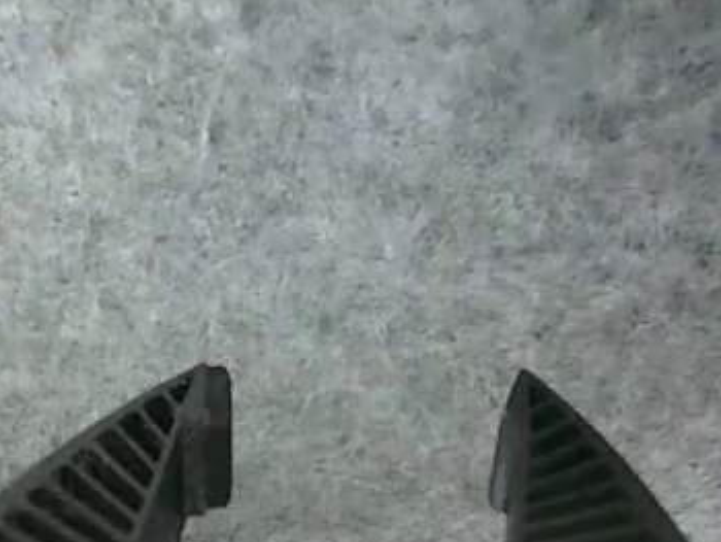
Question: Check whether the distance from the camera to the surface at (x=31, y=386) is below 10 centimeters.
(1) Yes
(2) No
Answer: 2

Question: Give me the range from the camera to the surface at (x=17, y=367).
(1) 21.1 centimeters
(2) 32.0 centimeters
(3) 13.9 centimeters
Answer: 1

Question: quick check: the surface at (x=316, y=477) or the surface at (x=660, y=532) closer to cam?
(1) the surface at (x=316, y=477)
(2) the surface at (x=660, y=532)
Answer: 2

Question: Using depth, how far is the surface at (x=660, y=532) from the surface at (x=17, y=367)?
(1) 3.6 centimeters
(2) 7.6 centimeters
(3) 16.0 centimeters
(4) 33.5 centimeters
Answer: 3

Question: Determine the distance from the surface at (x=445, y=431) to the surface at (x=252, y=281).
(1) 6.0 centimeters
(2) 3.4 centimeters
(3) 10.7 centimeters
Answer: 1

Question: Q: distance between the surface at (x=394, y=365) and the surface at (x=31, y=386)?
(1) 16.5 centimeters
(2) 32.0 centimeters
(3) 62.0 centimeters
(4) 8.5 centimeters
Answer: 4

